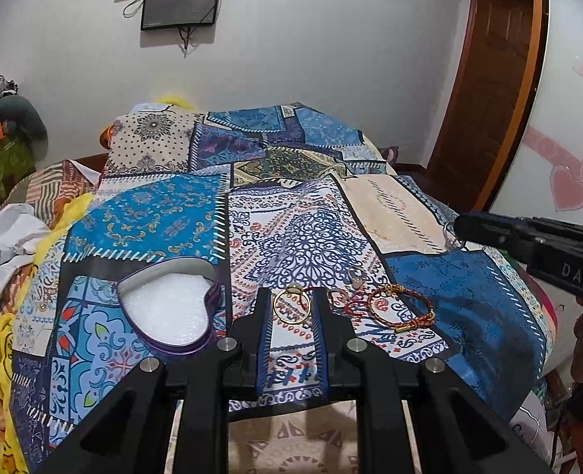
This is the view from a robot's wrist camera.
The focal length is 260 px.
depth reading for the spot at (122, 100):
1.06 metres
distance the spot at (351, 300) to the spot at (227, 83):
1.45 metres
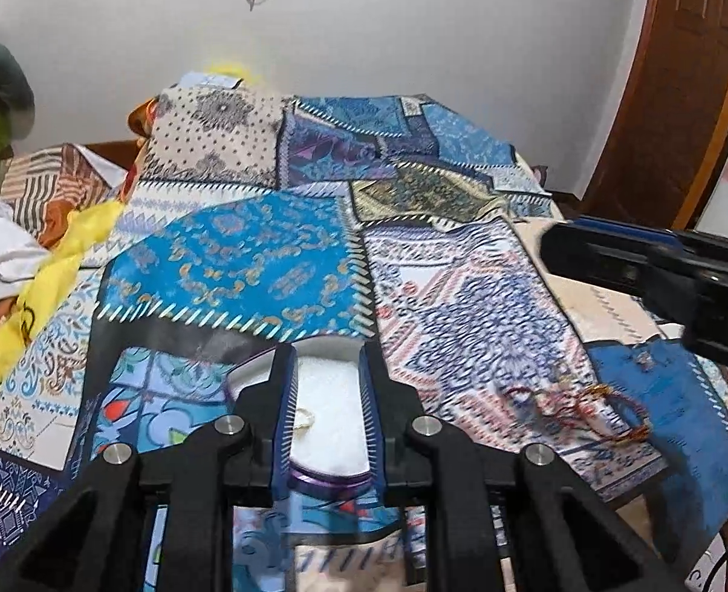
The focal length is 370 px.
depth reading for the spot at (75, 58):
0.88 metres
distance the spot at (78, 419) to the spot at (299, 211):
0.32 metres
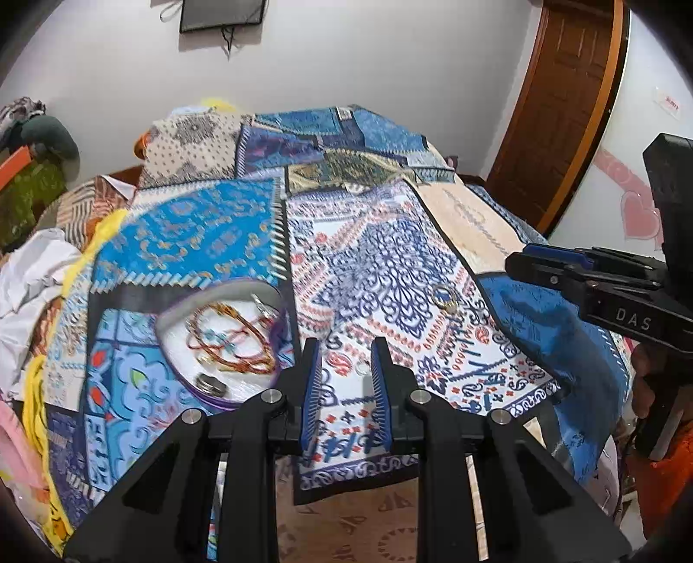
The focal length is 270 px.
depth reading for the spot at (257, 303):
0.20 metres
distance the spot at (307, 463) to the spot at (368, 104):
1.66 metres
